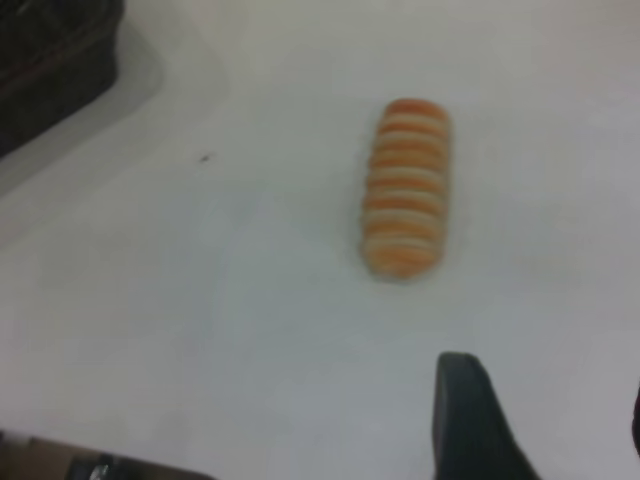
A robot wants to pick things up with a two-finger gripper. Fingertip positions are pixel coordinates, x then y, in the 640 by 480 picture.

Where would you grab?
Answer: [[351, 187], [463, 199]]

